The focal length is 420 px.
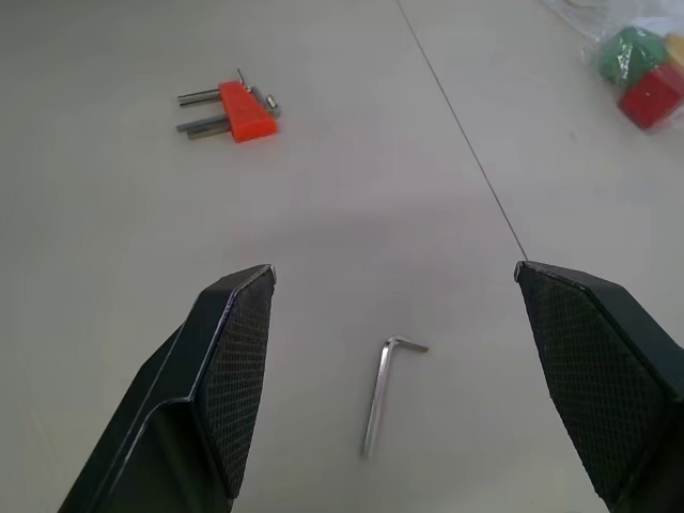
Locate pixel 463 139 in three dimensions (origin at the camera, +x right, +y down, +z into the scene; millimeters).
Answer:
(108, -100, 360)

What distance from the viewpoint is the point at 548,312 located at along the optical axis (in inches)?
3.45

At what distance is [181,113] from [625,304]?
29.9cm

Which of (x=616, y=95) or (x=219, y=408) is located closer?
(x=219, y=408)

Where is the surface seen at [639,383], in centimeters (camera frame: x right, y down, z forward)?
(4.3, 1.8, 6.0)

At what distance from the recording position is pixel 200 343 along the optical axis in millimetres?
65

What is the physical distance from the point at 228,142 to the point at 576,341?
26.2 centimetres

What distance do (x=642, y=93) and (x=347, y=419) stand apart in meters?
0.414

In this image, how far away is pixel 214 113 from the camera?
30.5 cm

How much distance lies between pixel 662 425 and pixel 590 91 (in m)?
0.463

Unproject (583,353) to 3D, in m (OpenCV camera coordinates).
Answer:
(0.043, 0.017, 0.074)

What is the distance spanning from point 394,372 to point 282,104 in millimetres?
208

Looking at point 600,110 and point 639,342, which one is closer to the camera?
point 639,342

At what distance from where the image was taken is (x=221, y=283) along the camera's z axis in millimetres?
83

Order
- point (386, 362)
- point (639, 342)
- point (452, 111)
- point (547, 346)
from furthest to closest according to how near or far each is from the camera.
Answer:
1. point (452, 111)
2. point (386, 362)
3. point (547, 346)
4. point (639, 342)

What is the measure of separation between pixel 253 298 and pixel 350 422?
151 mm

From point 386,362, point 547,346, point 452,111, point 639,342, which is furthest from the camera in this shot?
point 452,111

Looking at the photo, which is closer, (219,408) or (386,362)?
(219,408)

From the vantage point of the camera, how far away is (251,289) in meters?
0.083

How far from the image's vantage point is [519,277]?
4.08 inches

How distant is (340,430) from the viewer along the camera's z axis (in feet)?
0.691

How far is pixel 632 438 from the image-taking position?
0.062 metres

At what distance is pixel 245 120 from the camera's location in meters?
0.295
